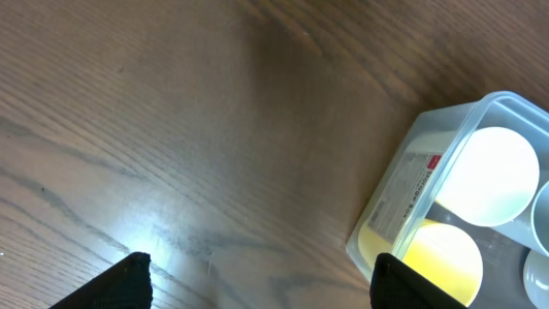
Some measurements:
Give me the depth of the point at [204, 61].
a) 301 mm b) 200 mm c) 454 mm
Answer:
a
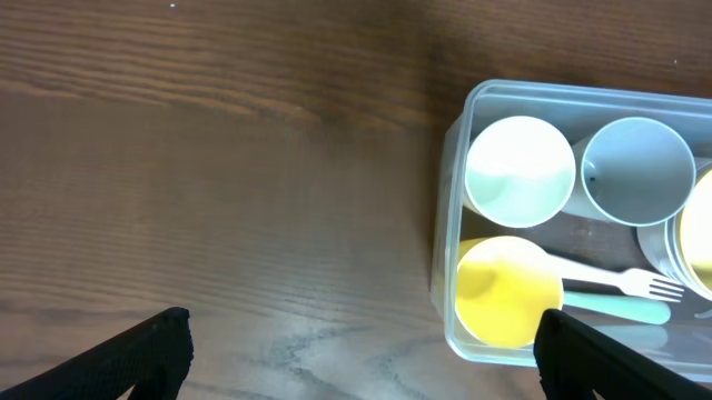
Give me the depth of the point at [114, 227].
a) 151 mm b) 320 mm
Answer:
b
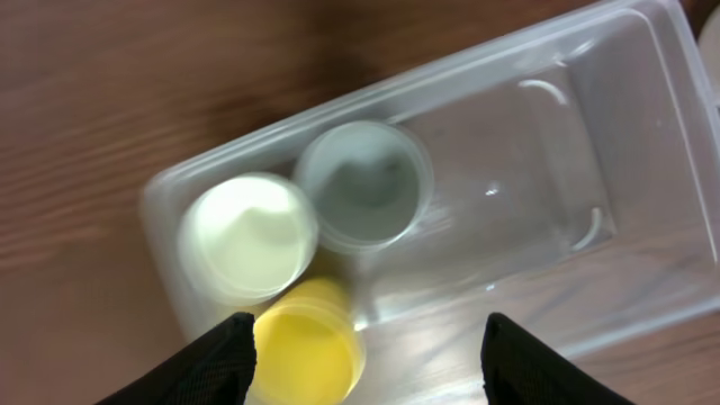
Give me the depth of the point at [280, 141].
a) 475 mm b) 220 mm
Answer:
b
